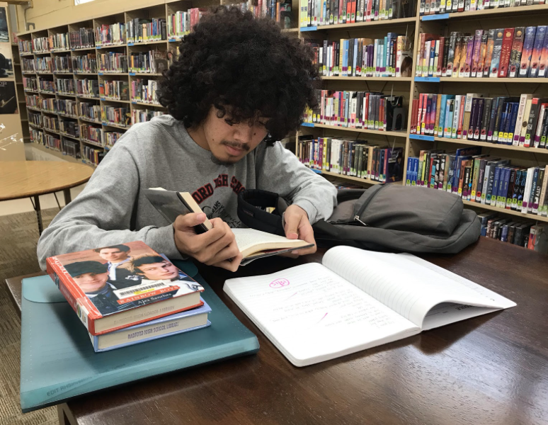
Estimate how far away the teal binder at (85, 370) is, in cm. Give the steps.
Endpoints: (20, 400), (257, 339)
Actual size ≈ 32.3 cm
Size in the image = √((257 − 20)² + (400 − 339)²) = 245 px
Focal length ≈ 440 px
Distance from the camera = focal length × actual size ÷ size in the image = 440 × 32.3 ÷ 245 = 58.0 cm
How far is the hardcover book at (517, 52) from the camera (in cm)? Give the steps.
Endpoints: (520, 27), (512, 77)
Actual size ≈ 26.0 cm
Size in the image = √((520 − 512)² + (77 − 27)²) = 51 px
Distance from the camera = focal length × actual size ÷ size in the image = 440 × 26.0 ÷ 51 = 224.3 cm
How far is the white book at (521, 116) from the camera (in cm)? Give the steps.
Endpoints: (527, 94), (516, 145)
Actual size ≈ 27.6 cm
Size in the image = √((527 − 516)² + (145 − 94)²) = 52 px
Distance from the camera = focal length × actual size ÷ size in the image = 440 × 27.6 ÷ 52 = 233.5 cm
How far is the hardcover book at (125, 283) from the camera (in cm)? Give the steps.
Endpoints: (47, 258), (201, 304)
Actual size ≈ 23.3 cm
Size in the image = √((201 − 47)² + (304 − 258)²) = 161 px
Distance from the camera = focal length × actual size ÷ size in the image = 440 × 23.3 ÷ 161 = 63.7 cm
